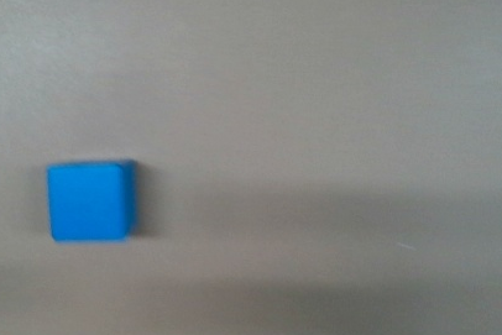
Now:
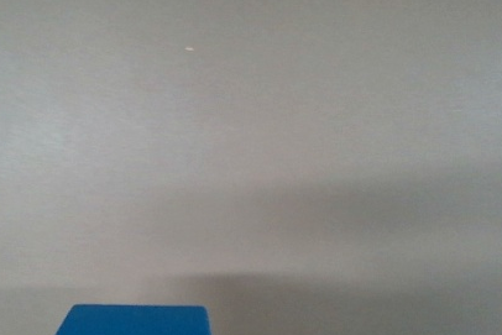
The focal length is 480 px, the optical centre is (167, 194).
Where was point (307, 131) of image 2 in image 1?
[203, 13]
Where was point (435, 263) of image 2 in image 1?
[285, 124]
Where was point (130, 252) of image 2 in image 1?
[63, 93]
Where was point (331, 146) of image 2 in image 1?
[220, 26]
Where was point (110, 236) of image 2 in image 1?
[50, 79]
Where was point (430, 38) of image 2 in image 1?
out of view
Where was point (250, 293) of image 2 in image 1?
[149, 133]
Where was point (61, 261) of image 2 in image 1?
[11, 95]
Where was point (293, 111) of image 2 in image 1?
out of view
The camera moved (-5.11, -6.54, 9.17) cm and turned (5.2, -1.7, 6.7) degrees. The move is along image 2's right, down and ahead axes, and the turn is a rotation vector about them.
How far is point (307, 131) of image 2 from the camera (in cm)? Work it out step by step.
Same point in image 1: (203, 13)
Lens distortion: small
Corrected for the turn = (203, 13) rotated by (-5.2, 1.7, -6.7) degrees = (198, 57)
Shift in x = 198 − 307 = -109 px
Pixels from centre = 198 − 167 = 31 px
Depth = (focal length × move right − pixels from centre × move ahead) / shift = (480 × (-5.11) − 31 × 9.17) / (-109) = (-2452.8 − 284.27) / (-109) = -2737.07 / (-109) = 25.1 cm
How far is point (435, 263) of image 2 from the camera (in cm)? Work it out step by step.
Same point in image 1: (285, 124)
Lens distortion: small
Corrected for the turn = (285, 124) rotated by (-5.2, 1.7, -6.7) degrees = (292, 154)
Shift in x = 292 − 435 = -143 px
Pixels from centre = 292 − 167 = 125 px
Depth = (focal length × move right − pixels from centre × move ahead) / shift = (480 × (-5.11) − 125 × 9.17) / (-143) = (-2452.8 − 1146.25) / (-143) = -3599.05 / (-143) = 25.2 cm
